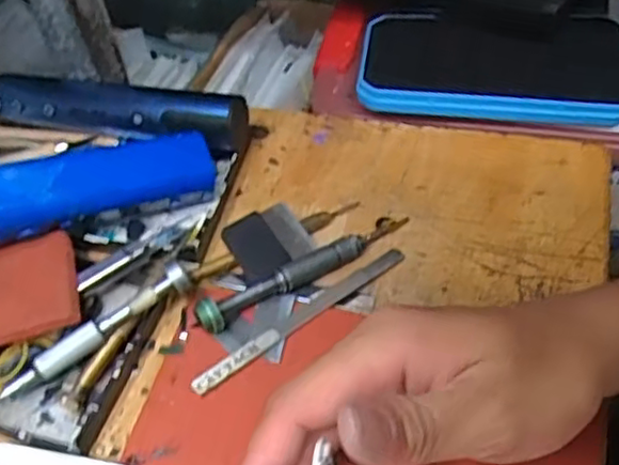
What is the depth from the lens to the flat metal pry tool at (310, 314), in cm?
35.1
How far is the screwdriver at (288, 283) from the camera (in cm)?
36.1
